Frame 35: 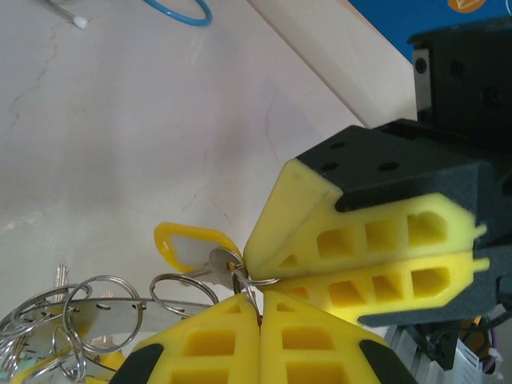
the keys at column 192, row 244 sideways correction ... 2.5 centimeters to the left
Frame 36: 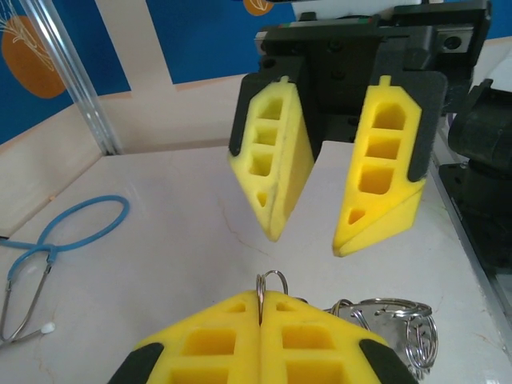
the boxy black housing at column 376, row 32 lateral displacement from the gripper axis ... 4.5 centimeters to the right
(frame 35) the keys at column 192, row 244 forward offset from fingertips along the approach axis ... 2.5 centimeters
